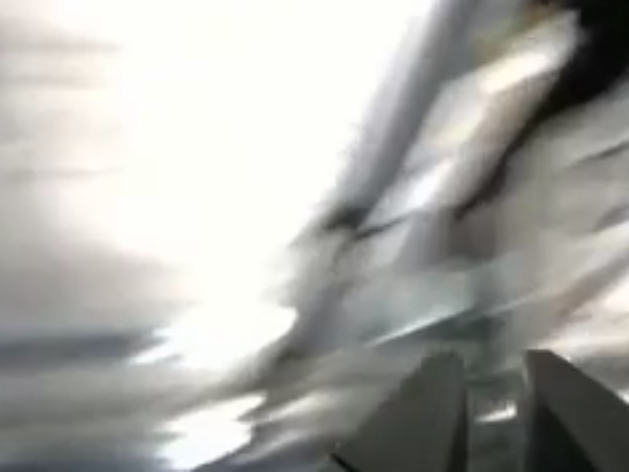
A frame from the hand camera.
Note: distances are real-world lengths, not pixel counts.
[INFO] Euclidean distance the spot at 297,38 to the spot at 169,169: 0.8 m.
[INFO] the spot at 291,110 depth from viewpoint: 2.8 m.
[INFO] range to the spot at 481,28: 1.4 m.
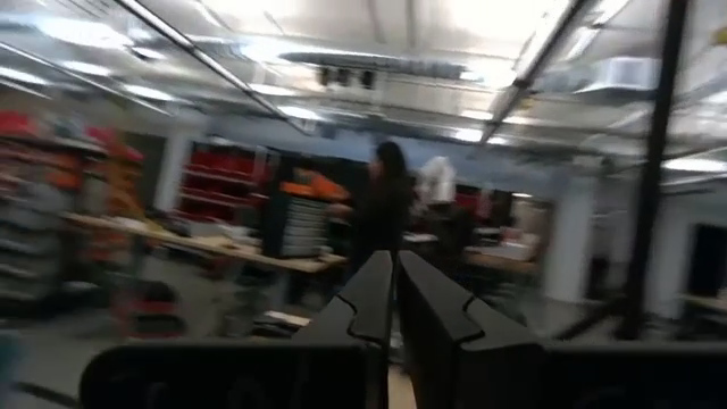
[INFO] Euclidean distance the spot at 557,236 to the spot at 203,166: 4.6 m.
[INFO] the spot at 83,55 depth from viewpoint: 4.4 m.
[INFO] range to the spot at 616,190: 4.8 m.
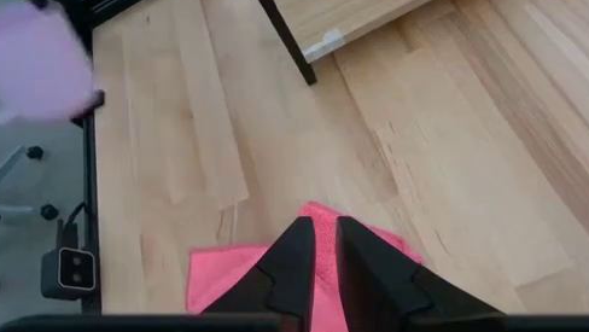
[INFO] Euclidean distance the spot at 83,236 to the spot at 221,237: 0.2 m.
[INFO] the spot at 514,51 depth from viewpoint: 0.4 m.
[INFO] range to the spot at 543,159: 0.3 m.
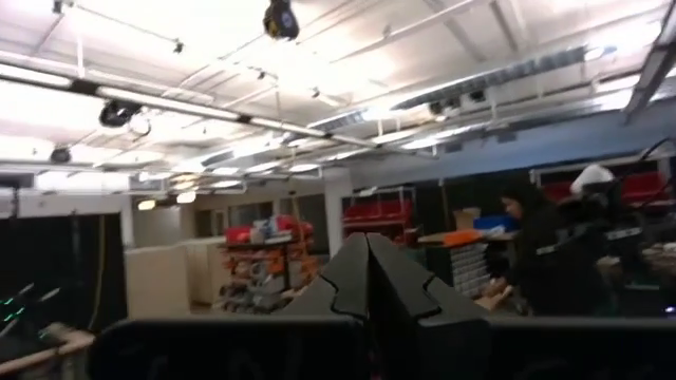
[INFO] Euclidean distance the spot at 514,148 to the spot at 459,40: 2.1 m.
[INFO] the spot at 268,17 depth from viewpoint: 2.4 m.
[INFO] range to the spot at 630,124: 4.1 m.
